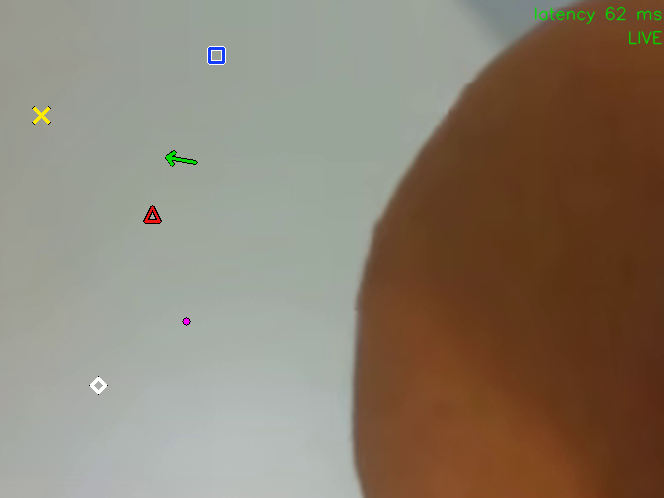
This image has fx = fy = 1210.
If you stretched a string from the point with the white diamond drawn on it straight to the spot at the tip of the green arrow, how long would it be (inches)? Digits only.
1.9
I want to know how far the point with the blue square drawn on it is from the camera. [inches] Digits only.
8.9
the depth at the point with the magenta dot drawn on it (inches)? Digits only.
9.4
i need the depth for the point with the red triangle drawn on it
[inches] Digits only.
9.2
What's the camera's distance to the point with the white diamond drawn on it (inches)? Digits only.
9.5
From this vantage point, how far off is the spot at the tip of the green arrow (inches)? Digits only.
9.1
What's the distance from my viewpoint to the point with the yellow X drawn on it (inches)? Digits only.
9.1
